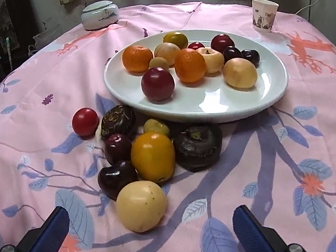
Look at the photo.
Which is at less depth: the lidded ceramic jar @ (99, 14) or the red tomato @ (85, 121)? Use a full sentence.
Depth-wise, of the lidded ceramic jar @ (99, 14) and the red tomato @ (85, 121), the nearer is the red tomato.

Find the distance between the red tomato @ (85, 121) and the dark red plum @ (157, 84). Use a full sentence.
Measured point to point, the red tomato @ (85, 121) and the dark red plum @ (157, 84) are 91 mm apart.

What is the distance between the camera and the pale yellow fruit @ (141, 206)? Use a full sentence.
Along the camera's viewing axis, the pale yellow fruit @ (141, 206) is 133 mm out.

